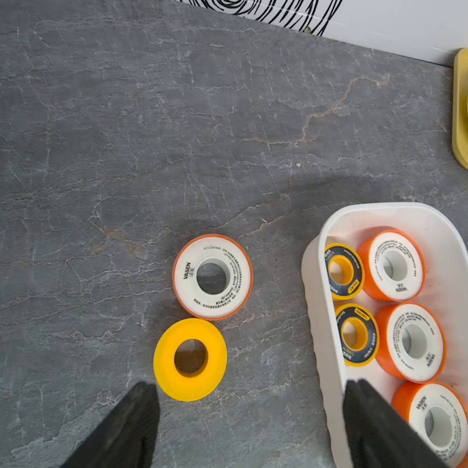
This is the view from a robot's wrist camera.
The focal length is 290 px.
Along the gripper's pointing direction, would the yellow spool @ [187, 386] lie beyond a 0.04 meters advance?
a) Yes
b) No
a

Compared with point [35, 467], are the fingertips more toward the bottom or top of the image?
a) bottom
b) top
b

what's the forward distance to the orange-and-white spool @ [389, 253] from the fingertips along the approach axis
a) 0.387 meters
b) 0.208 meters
b

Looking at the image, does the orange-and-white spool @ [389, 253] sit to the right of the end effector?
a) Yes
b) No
a

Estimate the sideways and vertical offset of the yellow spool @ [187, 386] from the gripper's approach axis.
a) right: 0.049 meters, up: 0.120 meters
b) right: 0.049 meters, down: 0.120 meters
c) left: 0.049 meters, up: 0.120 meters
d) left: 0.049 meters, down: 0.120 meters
d

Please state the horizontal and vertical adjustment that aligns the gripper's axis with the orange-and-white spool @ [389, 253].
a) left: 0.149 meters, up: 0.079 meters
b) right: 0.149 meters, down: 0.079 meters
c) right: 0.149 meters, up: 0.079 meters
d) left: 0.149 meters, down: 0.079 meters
b

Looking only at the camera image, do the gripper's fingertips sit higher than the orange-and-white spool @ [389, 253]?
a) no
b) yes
a

